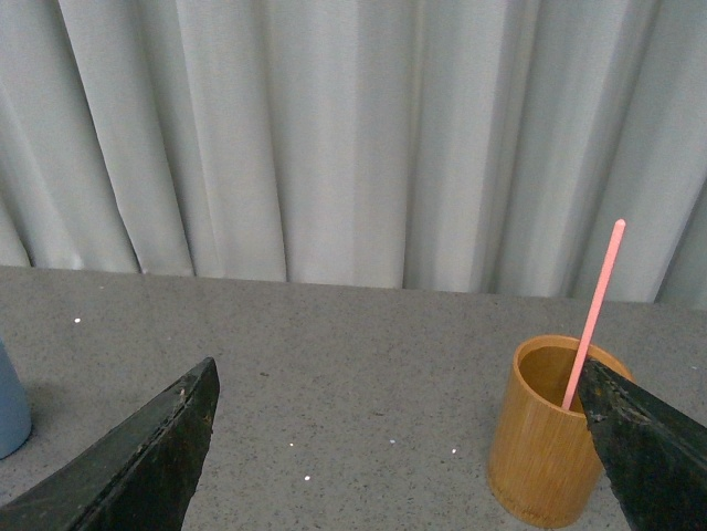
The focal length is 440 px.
The surface at (245,282): less than 0.5 m from camera? (yes/no) no
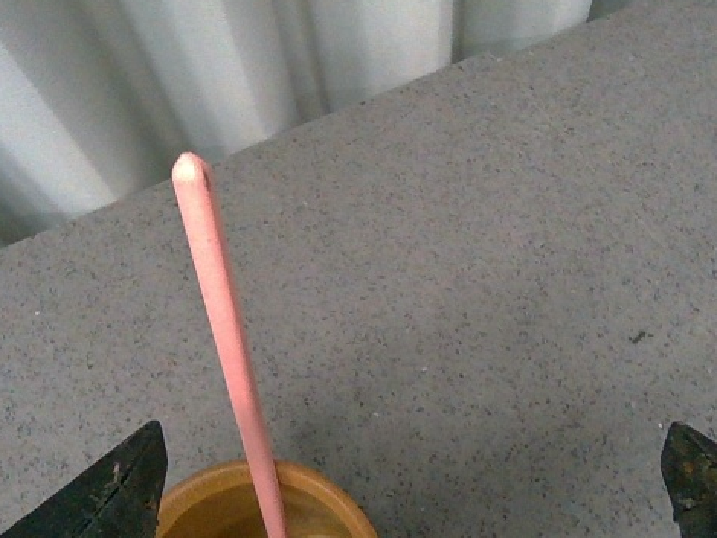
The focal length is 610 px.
The surface at (177,145): less than 0.7 m from camera? (yes/no) yes
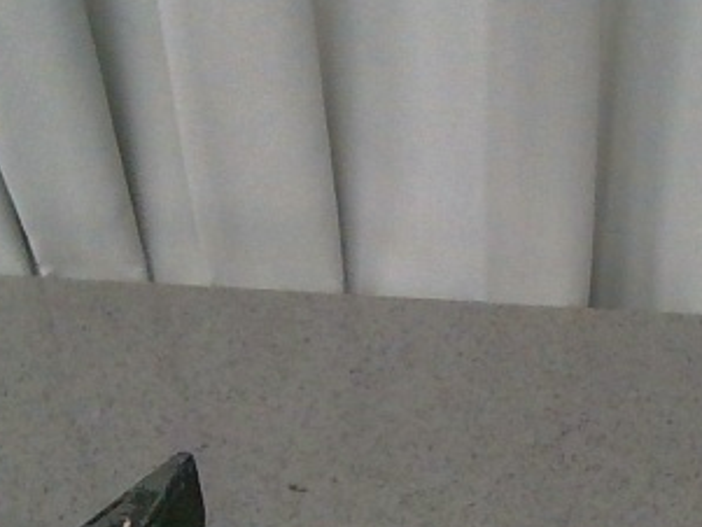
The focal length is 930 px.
The surface at (446,266): less than 1 m from camera? (yes/no) yes
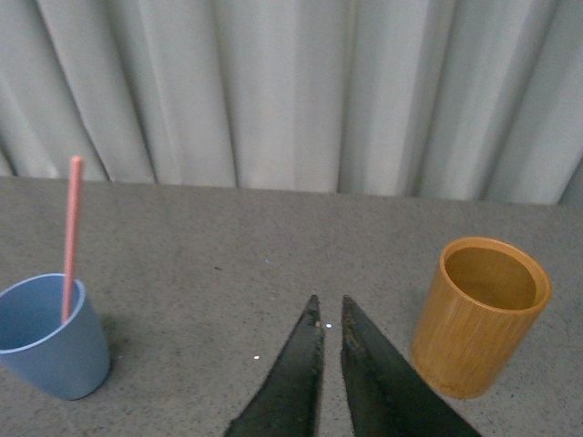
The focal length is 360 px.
The surface at (490,48): less than 1 m from camera? (yes/no) yes
